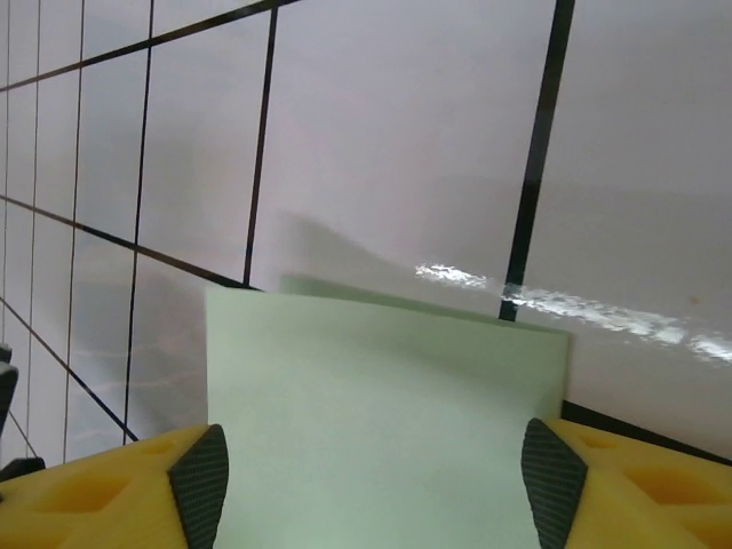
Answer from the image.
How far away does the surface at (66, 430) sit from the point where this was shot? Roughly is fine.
It's roughly 32 cm from the lens.
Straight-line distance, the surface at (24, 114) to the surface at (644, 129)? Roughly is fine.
The distance is about 46 cm.
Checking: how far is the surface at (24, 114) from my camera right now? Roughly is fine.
That's 37 cm.
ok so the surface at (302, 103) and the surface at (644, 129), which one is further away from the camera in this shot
The surface at (302, 103) lies farther out.
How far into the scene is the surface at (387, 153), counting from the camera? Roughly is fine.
12 cm from the camera.
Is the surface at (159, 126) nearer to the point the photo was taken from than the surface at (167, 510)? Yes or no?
no
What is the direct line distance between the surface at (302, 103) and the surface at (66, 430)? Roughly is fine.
I'd say 30 cm.
